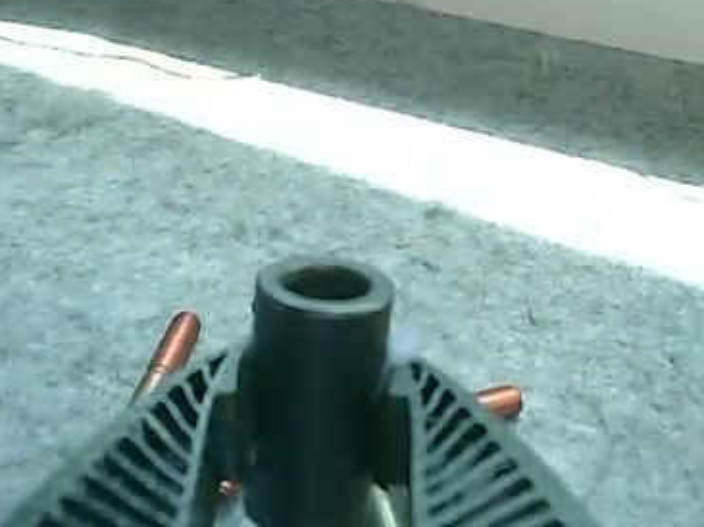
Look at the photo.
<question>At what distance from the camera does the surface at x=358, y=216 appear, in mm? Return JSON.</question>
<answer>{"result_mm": 339}</answer>
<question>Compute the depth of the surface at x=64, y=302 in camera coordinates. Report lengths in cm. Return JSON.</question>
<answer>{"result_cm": 30.0}</answer>
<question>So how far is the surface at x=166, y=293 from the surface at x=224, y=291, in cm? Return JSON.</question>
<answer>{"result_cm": 2.0}</answer>
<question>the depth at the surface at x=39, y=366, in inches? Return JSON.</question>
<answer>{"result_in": 11.0}</answer>
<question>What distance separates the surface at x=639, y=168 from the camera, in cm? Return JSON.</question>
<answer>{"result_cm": 36.8}</answer>
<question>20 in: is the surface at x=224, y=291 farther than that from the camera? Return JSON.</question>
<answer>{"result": false}</answer>
